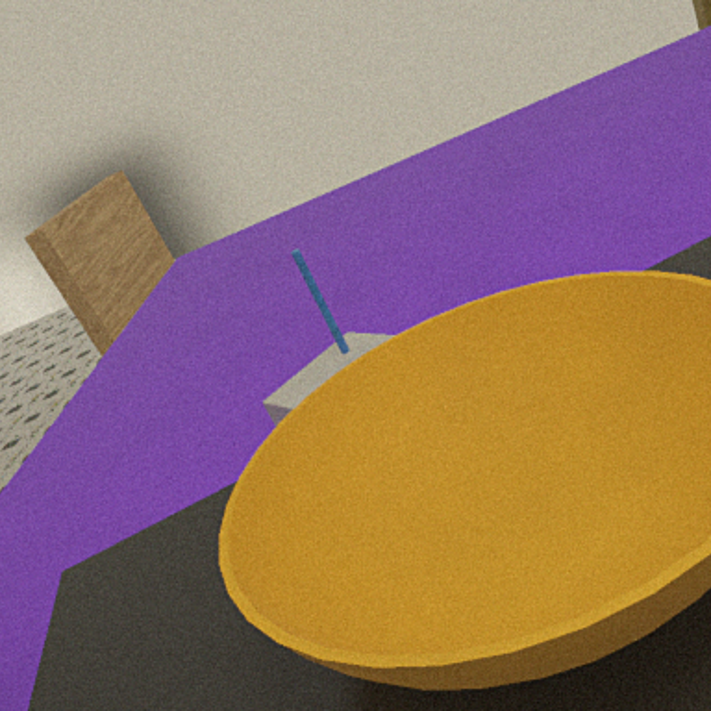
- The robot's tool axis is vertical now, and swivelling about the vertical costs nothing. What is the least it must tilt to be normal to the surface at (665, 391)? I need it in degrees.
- 41°
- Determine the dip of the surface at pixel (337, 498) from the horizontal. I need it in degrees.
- 47°
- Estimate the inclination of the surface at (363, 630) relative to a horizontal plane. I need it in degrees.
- 41°
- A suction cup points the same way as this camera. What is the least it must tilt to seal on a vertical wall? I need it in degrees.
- 23°
